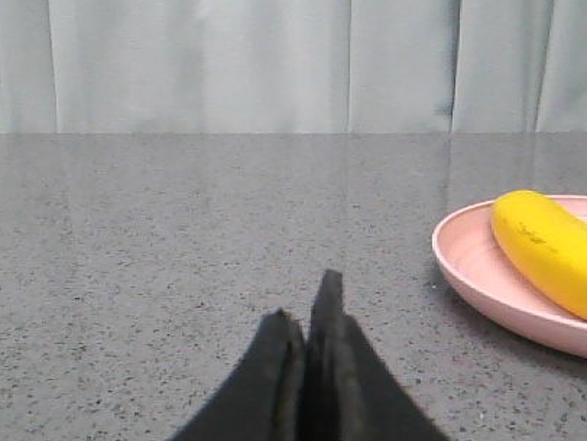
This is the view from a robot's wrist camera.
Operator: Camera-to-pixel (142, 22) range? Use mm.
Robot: 740 mm.
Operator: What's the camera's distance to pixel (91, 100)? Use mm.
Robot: 769 mm.
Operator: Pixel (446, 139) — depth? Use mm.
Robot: 754 mm.
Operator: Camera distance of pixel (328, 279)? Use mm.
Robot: 128 mm.
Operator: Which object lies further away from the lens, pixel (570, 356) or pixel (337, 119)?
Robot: Pixel (337, 119).
